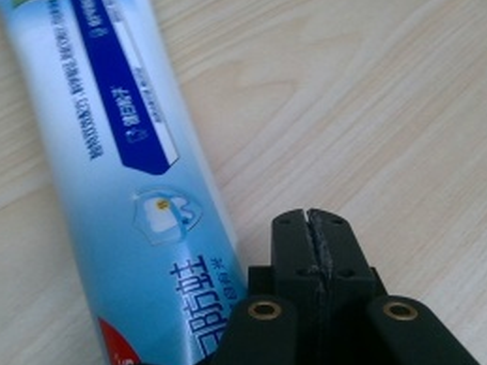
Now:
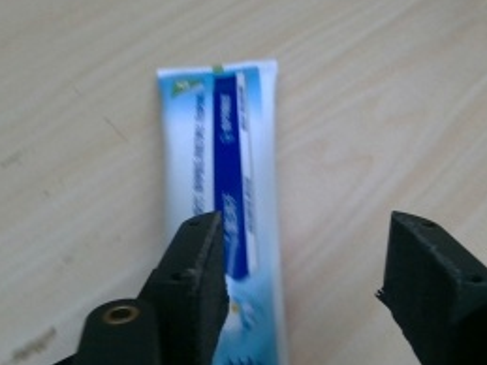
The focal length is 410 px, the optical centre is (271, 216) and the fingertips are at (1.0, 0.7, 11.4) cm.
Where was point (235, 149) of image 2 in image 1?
[113, 41]
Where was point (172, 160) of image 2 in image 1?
[31, 69]
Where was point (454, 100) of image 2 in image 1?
[393, 24]
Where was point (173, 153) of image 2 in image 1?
[31, 61]
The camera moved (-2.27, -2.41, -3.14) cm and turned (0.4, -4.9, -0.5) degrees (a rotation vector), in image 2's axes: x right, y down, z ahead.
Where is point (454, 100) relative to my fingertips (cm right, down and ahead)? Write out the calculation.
In image 1: (393, 24)
Lens distortion: small
Without the rotation = (393, 24) rotated by (-0.4, 4.9, 0.5) degrees = (434, 23)
Disparity in y = 23 - 100 = -77 px
Pixels from centre = 23 - 216 = -193 px
Depth = (focal length · move down - pixels from centre · move ahead) / disparity = (410 · (-2.41) - (-193) · (-3.14)) / (-77) = (-988.1 - 606.02) / (-77) = -1594.12 / (-77) = 20.7 cm
Right of the camera = (x - centre x) · depth / focal length = (454 - 271) · 20.7 / 410 = 9.2 cm
Down from the camera = (y - centre y) · depth / focal length = (100 - 216) · 20.7 / 410 = -5.9 cm
From the fingertips = (right, down, depth) - fingertips = (9.2, -5.9, 20.7) - (1.0, 0.7, 11.4) = (8.2, -6.6, 9.3) cm
Between the fingers? no
